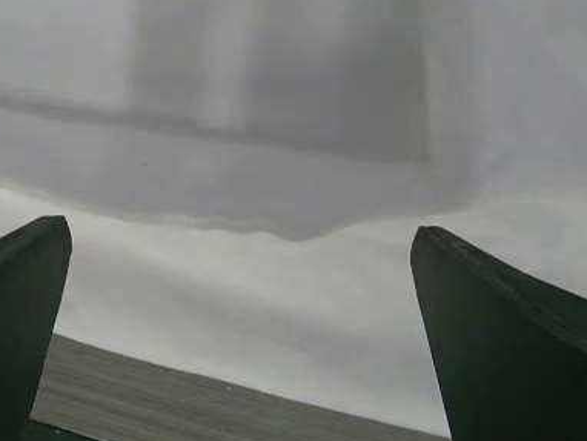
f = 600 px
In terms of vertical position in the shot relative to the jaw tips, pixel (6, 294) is further down.
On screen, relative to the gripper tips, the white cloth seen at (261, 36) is higher.
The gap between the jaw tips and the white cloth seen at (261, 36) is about 6.9 cm.
